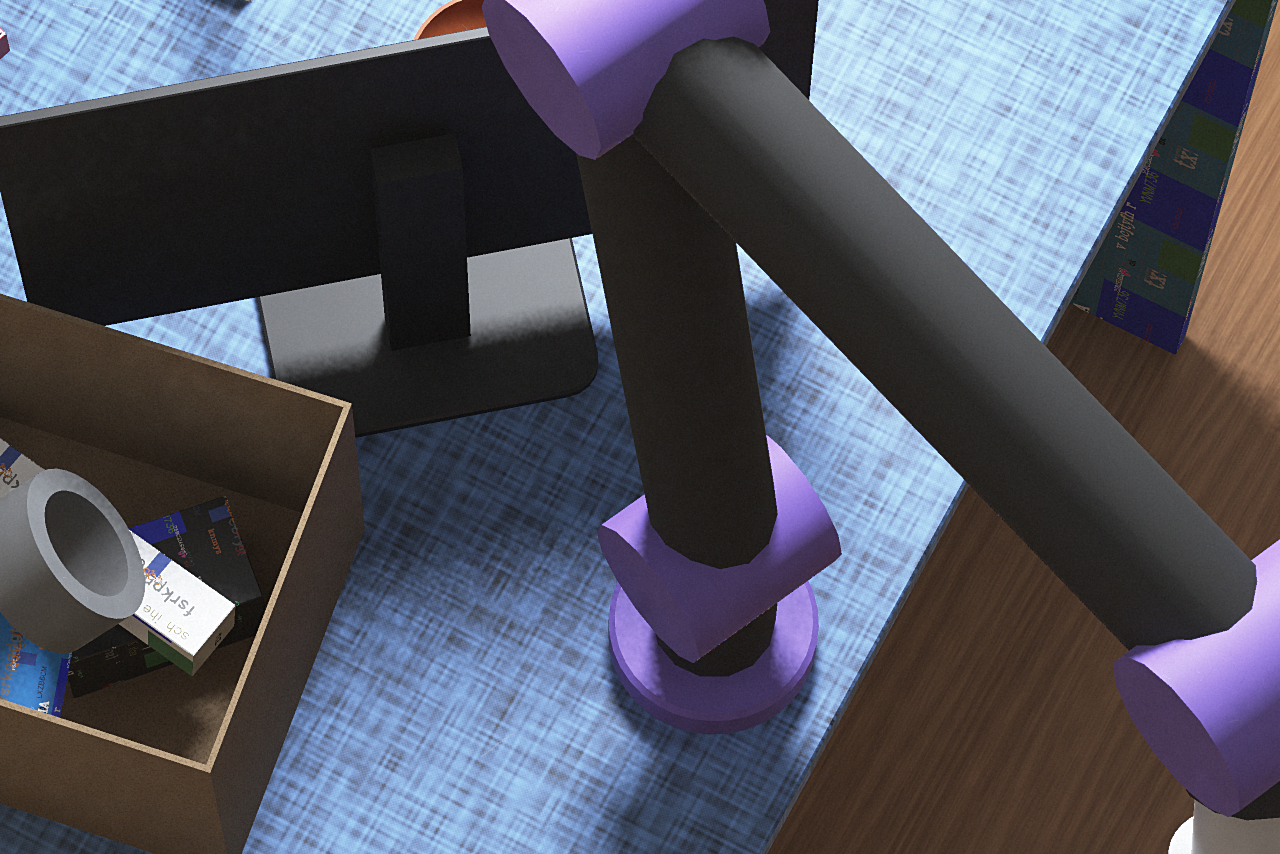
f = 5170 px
Q: Point (576,141) and point (817,744): which one is nearer to the camera?
A: point (576,141)
Q: The monitor at (336,219) is further than point (1147,562) by how much?
A: 2.0 feet
Q: Which is farther away in this picture, point (769,125) or point (151,534)?
A: point (151,534)
Q: What's the distance from my viewpoint to point (15,785)?
A: 11.0 feet
Q: How much distance separates the camera from point (560,155)?
A: 11.0 feet
Q: Let me check the distance from point (15,785) to point (576,141).
A: 2.5 feet
